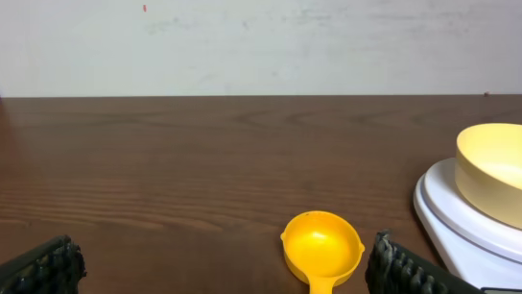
Question: Within the frame, could more equal-width items be lined up side by side to the left of the white scale seen at column 484, row 248 than to its right?
Answer: Yes.

Question: Between the white scale seen at column 484, row 248 and the image centre, which has the larger pixel x-coordinate, the centre or the object?
Answer: The object.

